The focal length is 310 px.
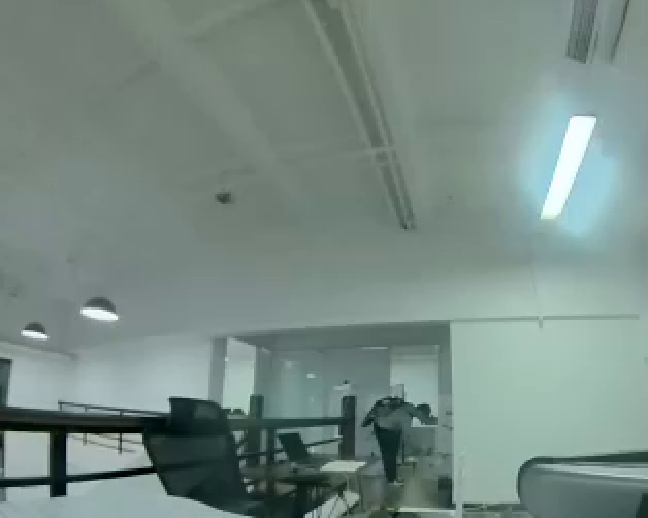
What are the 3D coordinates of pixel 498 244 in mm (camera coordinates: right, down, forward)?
(2009, -264, 3377)

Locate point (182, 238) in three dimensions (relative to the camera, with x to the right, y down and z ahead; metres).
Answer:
(-2.068, -0.366, 4.689)

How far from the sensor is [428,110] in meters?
2.572

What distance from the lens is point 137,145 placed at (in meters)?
3.212

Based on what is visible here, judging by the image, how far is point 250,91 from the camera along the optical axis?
2721mm

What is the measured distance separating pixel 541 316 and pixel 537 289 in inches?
12.52

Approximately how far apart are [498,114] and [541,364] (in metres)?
2.475

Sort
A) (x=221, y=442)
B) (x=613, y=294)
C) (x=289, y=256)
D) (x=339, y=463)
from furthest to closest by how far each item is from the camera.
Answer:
(x=289, y=256) → (x=613, y=294) → (x=339, y=463) → (x=221, y=442)

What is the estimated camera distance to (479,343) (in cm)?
296.1

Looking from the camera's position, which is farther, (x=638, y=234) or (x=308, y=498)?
(x=638, y=234)

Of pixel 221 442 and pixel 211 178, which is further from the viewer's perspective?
pixel 211 178

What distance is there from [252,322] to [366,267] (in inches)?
65.24

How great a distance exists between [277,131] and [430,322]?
8.244 ft

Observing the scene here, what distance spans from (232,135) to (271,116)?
416mm

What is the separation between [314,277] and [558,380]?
10.274 feet

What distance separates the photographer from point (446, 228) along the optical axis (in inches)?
146.00

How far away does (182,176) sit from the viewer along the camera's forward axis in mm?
3640

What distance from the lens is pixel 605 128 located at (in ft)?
6.957

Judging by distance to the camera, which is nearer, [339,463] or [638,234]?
[339,463]

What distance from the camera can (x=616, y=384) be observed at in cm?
219.8

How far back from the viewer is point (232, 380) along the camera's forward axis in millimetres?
5023

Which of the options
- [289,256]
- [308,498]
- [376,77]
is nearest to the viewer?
[308,498]

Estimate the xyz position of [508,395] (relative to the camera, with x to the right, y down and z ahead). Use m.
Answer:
(1.895, 1.327, 2.607)
